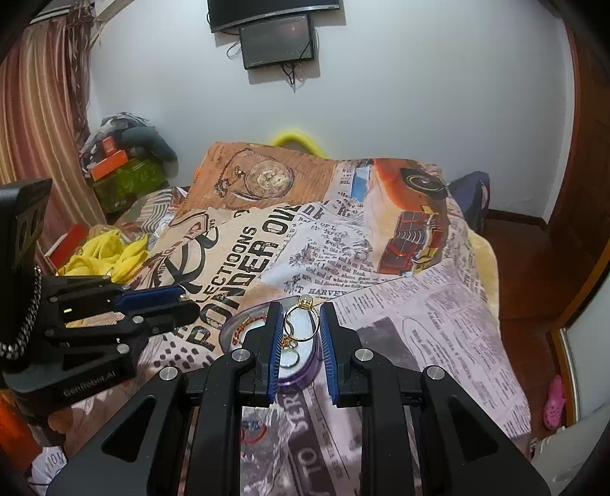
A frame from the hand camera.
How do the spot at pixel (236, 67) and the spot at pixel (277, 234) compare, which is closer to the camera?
spot at pixel (277, 234)

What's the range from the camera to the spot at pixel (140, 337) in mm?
104

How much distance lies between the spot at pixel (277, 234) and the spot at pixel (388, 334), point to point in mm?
221

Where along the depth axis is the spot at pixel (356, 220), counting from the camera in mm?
447

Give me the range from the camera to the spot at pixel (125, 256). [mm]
524

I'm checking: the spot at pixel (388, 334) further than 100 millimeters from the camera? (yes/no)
Yes

